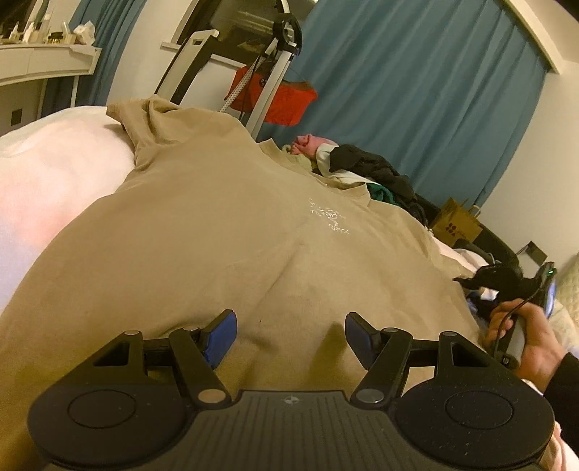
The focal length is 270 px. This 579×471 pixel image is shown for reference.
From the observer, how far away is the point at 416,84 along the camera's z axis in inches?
46.51

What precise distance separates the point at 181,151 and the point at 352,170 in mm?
898

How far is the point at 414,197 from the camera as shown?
1.137 m

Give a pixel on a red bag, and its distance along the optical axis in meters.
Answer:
(292,104), 0.959 meters

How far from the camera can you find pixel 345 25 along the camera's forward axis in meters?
1.002

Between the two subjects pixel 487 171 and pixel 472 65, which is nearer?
pixel 472 65

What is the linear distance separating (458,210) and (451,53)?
0.974 m

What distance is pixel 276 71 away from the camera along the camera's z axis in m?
0.757

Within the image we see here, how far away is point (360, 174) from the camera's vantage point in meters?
1.078

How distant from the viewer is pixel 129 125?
27.1cm

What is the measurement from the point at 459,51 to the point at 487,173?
0.859 metres

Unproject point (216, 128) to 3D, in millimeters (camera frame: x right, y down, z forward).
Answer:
(-118, -185, 370)

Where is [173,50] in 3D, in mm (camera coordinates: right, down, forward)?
(-680, -1130, 1099)

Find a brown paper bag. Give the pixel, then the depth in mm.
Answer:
(458,221), 1405 mm

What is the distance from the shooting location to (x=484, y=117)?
127.0 centimetres

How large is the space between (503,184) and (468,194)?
0.314 metres

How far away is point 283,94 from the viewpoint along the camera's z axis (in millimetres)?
941

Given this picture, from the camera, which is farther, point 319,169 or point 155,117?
point 319,169

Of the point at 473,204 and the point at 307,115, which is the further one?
the point at 473,204

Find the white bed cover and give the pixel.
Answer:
[54,174]

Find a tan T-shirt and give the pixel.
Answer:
(224, 232)
